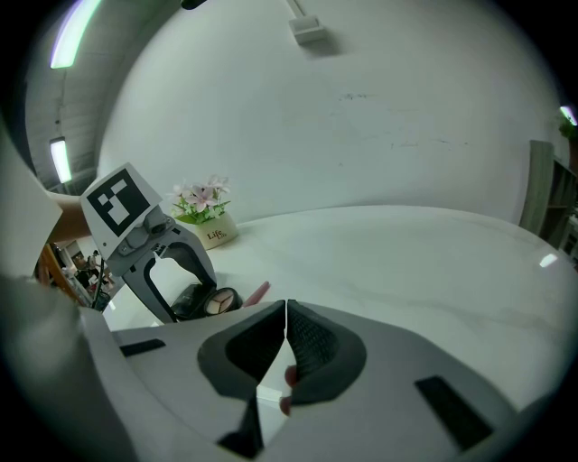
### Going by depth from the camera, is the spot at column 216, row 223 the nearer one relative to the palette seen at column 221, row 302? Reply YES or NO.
NO

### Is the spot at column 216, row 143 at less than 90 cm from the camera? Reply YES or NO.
YES

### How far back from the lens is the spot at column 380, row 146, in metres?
Around 0.301 m.

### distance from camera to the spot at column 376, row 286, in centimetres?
Estimated at 14.3 cm.

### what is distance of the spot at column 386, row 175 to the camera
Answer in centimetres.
Estimated at 33.3 cm.

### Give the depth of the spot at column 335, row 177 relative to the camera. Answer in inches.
14.9 in from the camera.

